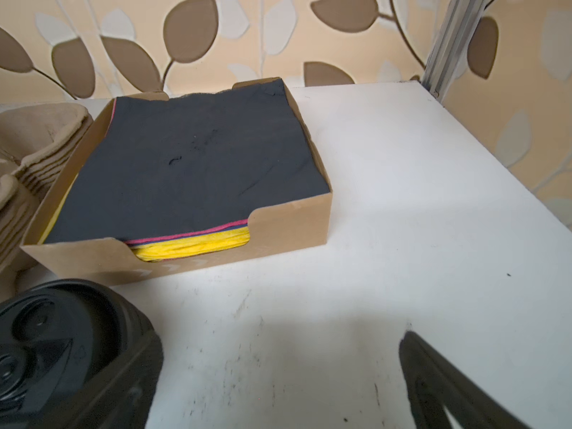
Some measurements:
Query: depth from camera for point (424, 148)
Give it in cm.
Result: 31.0 cm
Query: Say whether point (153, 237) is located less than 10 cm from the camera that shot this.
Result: Nope
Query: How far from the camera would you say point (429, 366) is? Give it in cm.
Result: 8.3 cm
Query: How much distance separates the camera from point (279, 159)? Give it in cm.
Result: 20.2 cm
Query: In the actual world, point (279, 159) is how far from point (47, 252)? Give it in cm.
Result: 17.2 cm
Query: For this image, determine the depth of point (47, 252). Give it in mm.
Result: 150 mm
